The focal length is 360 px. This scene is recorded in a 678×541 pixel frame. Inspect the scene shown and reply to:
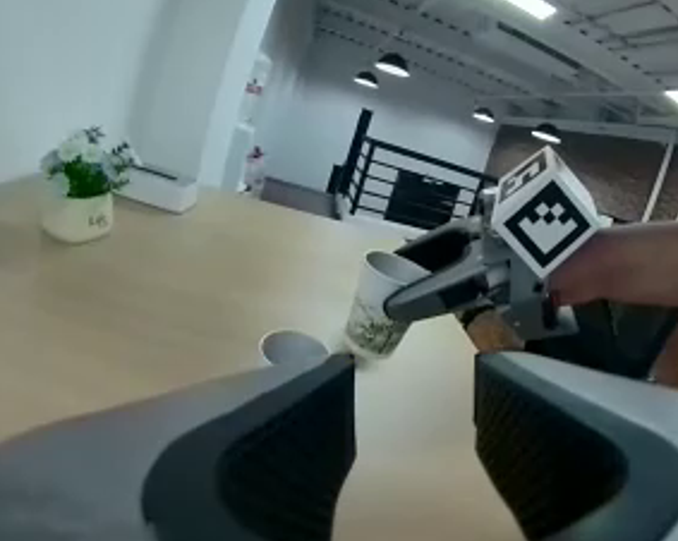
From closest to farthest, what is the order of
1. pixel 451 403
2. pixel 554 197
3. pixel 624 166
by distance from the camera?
pixel 554 197
pixel 451 403
pixel 624 166

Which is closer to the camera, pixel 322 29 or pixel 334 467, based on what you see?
pixel 334 467

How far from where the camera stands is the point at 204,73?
122.9 centimetres

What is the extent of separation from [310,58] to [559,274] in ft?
14.875

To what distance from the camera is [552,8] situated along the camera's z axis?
6.049 feet

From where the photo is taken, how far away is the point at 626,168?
13.162 feet

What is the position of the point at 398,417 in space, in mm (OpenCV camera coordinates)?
(70, 187, 458)

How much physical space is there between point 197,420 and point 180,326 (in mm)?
472

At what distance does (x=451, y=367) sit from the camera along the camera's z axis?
1.917ft

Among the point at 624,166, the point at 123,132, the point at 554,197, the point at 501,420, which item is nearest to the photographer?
the point at 501,420

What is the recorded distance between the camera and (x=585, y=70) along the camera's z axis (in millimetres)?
3545

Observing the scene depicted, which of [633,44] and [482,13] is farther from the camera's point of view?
[482,13]

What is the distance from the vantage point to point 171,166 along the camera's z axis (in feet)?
4.523

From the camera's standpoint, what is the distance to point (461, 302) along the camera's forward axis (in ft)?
0.976

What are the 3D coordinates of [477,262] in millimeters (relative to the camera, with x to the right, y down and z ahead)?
(114, -4, 290)

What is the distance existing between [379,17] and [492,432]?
4.742 metres

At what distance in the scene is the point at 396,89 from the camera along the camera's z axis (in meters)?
4.085

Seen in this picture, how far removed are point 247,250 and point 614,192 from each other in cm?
535.1

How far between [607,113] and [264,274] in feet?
18.750

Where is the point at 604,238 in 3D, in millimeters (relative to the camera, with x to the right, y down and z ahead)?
(228, -17, 265)

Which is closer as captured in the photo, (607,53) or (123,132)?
(123,132)

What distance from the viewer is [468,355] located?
632mm

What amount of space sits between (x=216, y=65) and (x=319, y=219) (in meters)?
0.728
